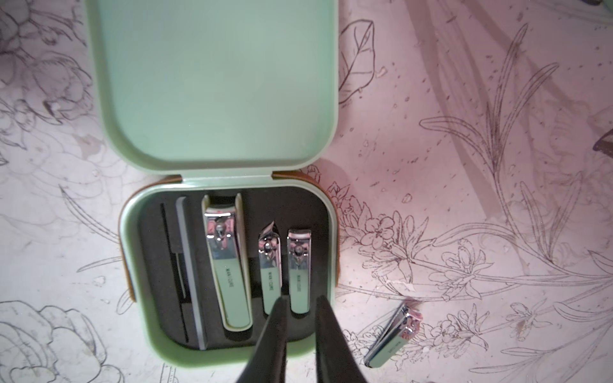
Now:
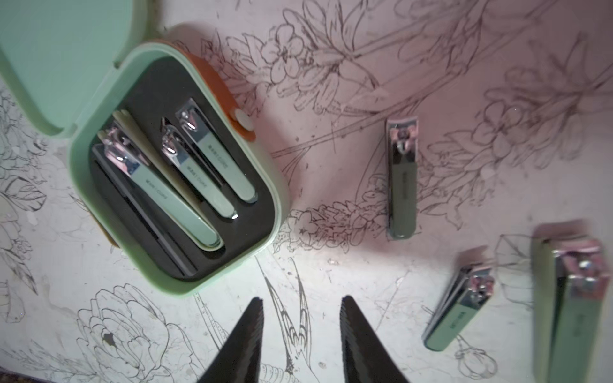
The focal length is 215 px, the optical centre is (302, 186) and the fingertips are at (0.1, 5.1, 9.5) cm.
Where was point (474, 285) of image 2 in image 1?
out of view
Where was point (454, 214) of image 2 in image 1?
[400, 363]
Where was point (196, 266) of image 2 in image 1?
[208, 340]
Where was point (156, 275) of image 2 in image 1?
[156, 333]
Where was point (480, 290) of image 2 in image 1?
out of view
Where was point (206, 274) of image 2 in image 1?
[213, 348]
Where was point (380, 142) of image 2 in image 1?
[392, 310]
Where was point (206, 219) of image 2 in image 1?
[250, 311]
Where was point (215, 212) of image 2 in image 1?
[263, 308]
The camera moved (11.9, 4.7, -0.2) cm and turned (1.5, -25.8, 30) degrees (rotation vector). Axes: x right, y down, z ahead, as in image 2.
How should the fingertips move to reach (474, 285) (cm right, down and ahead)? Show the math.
Same point in image 1: out of view, so can't triangulate
Estimated depth ≈ 10.1 cm
Right of the camera ≈ 8.1 cm
Down from the camera ≈ 4.4 cm
Offset = (right, down, depth) - fingertips = (8.1, 4.4, 10.1) - (0.1, 5.1, 9.5) = (8.0, -0.7, 0.6) cm
Between the fingers? no
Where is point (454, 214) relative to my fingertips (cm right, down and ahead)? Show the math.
Same point in image 1: (400, 363)
Lens distortion: small
Without the rotation = (400, 363) rotated by (-1.5, 25.8, -30) degrees = (718, 330)
Disparity in x = 718 - 454 = 264 px
Pixels from centre = 718 - 302 = 416 px
Depth = (focal length · move right - pixels from centre · move ahead) / disparity = (215 · 11.9 - 416 · (-0.2)) / 264 = (2558.5 - (-83.2)) / 264 = 2641.7 / 264 = 10.0 cm
Right of the camera = (x - centre x) · depth / focal length = (454 - 302) · 10.0 / 215 = 7.1 cm
Down from the camera = (y - centre y) · depth / focal length = (214 - 186) · 10.0 / 215 = 1.3 cm
Offset = (right, down, depth) - fingertips = (7.1, 1.3, 10.0) - (0.1, 5.1, 9.5) = (7.0, -3.8, 0.5) cm
Between the fingers? no
